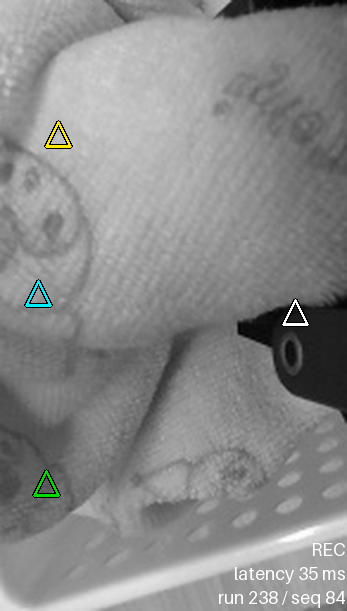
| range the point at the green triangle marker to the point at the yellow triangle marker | 6.0 centimetres |
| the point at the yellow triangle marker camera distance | 7.1 centimetres |
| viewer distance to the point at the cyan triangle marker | 7.6 centimetres |
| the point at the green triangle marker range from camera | 9.6 centimetres |
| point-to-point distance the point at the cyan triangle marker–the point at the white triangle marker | 3.9 centimetres |
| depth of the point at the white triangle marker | 8.0 centimetres |
